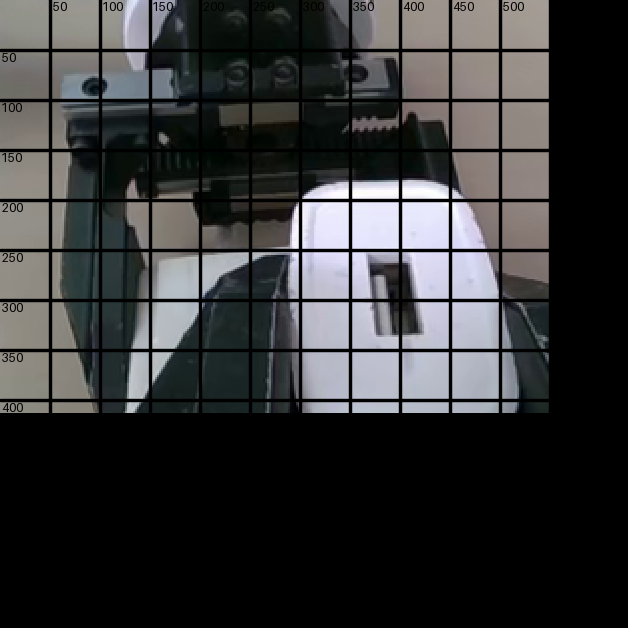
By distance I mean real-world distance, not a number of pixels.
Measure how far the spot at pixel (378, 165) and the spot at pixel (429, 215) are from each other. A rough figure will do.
9 cm

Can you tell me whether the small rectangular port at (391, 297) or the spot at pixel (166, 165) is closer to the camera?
the small rectangular port at (391, 297)

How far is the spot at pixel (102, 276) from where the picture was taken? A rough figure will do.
14 cm

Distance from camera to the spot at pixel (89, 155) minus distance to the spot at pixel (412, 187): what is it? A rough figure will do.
7 cm

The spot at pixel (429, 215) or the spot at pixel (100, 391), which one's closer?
the spot at pixel (429, 215)

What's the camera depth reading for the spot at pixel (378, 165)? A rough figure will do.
18 cm

